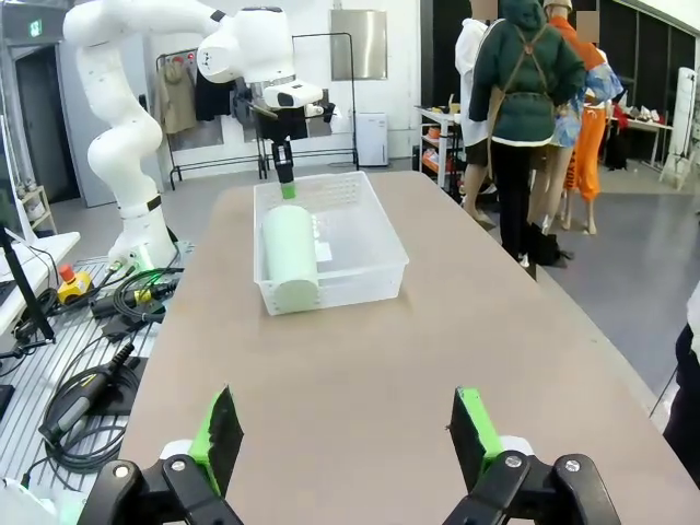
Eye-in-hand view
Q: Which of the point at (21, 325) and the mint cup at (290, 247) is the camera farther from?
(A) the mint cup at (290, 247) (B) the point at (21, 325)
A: (B)
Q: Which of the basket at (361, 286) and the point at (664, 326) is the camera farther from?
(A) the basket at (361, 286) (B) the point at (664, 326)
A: (B)
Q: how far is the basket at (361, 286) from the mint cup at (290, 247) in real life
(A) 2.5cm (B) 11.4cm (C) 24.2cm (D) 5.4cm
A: (B)
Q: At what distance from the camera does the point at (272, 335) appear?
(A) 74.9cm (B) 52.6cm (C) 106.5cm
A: (B)
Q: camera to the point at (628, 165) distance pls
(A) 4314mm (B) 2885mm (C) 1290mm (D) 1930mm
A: (A)
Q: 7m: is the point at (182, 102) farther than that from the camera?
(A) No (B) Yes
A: (A)
